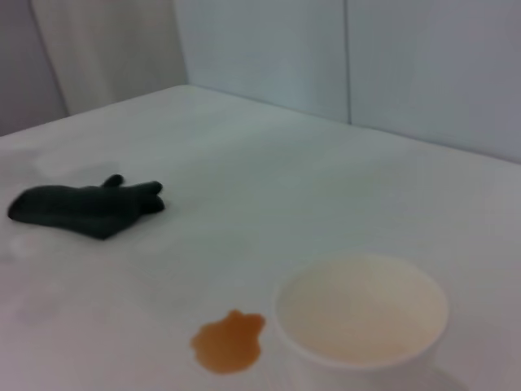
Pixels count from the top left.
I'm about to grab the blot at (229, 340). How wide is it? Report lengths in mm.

49 millimeters.

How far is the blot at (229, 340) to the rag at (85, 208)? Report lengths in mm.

206 millimeters.

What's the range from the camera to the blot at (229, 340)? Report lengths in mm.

318 millimeters.

